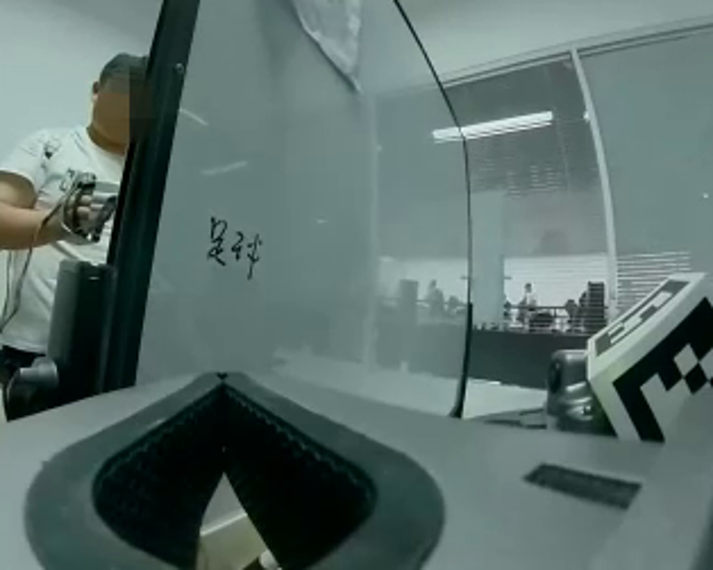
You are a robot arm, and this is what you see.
- Please compute the straight-line distance between the spot at 148,273 and the spot at 323,39. In millimeters, please. No need to be exact. Digits only.
= 289
- So how far is the spot at 527,173 from the spot at 3,48? In millimeters, please. No need to be exact. Digits only.
= 3117
- How far off is the spot at 359,42 from whoever took this picture? In millimeters, please. No need to be exact. Digits only.
= 370
- Give the depth of the spot at 462,378 relative to the camera. In millimeters, please. No need to be exact. Digits only.
= 1184
